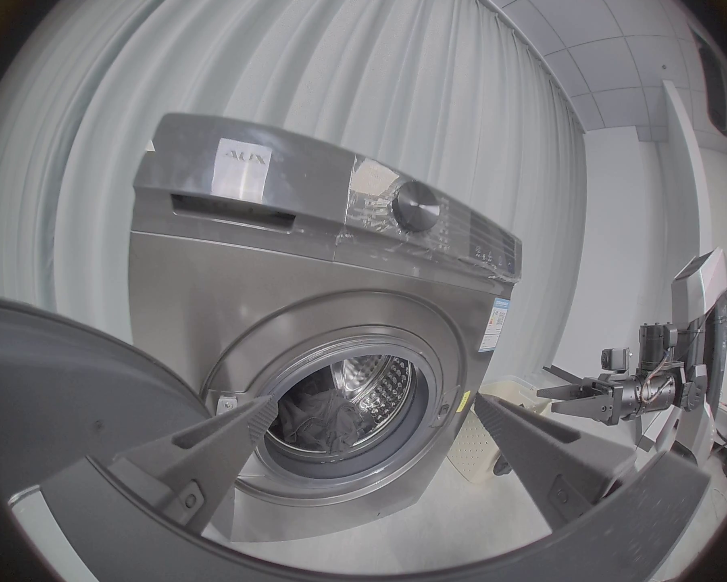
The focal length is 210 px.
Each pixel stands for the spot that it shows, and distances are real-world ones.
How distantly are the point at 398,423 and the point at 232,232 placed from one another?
0.46 meters

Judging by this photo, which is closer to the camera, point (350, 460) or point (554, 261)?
point (350, 460)

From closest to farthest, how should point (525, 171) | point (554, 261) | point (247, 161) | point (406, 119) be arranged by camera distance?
1. point (247, 161)
2. point (406, 119)
3. point (525, 171)
4. point (554, 261)

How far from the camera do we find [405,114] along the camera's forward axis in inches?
25.76

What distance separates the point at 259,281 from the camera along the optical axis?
7.65 inches

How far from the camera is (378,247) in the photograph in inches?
9.00

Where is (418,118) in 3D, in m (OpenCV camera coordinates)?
(0.216, -0.701, 0.680)

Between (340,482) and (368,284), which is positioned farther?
(340,482)

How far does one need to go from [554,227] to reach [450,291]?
1.60m

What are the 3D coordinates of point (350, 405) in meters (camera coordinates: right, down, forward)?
(-0.034, 0.286, 0.480)

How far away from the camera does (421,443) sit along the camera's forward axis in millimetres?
380

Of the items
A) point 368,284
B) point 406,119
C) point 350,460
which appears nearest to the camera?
point 368,284

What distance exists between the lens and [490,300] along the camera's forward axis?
34.0 cm

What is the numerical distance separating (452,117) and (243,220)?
100.6 cm

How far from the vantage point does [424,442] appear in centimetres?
38.2

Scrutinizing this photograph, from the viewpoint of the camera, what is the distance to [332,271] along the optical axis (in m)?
0.22

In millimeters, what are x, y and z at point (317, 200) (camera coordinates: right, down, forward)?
(-44, -87, 189)

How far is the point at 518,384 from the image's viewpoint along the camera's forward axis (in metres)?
0.79

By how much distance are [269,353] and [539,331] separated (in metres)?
1.98

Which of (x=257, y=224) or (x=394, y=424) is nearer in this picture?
(x=257, y=224)

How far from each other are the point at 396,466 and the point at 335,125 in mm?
978

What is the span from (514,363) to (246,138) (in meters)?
1.87

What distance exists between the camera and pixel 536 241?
3.539ft
